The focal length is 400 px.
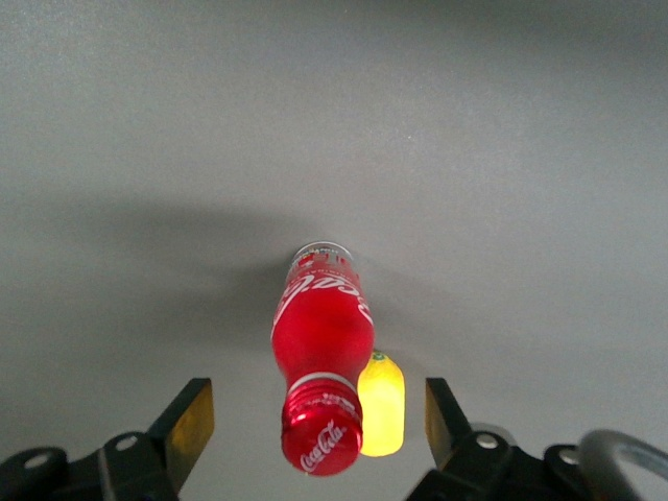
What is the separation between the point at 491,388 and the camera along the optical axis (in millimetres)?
327

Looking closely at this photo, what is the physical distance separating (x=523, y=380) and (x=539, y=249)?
0.360 feet

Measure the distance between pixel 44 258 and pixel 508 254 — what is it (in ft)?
1.10

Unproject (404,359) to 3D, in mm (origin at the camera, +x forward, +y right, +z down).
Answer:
(316, 52, 85)

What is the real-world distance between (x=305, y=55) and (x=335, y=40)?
0.02 metres

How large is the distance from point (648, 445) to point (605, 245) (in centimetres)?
19.2

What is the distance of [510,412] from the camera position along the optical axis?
33.3cm

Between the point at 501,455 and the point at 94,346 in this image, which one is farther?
the point at 94,346

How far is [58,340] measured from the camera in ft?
0.98

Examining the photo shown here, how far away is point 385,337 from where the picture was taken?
1.019 ft

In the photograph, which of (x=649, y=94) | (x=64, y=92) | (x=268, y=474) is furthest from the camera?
(x=268, y=474)

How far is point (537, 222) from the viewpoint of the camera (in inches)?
11.64

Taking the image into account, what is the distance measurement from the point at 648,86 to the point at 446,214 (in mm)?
164

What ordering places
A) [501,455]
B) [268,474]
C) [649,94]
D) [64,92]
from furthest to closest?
[268,474] > [649,94] > [64,92] > [501,455]

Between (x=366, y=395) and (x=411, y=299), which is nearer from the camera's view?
(x=366, y=395)

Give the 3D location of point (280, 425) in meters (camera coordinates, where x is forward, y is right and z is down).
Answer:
(0.325, -0.047, 0.141)

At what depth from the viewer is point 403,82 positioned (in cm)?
26.8

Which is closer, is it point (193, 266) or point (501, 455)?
point (501, 455)

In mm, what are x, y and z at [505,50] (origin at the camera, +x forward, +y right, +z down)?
(267, 112, -134)

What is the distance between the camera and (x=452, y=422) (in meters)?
0.11

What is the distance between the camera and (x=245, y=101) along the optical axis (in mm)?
266

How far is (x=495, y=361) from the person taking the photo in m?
0.32

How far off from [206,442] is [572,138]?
295 millimetres
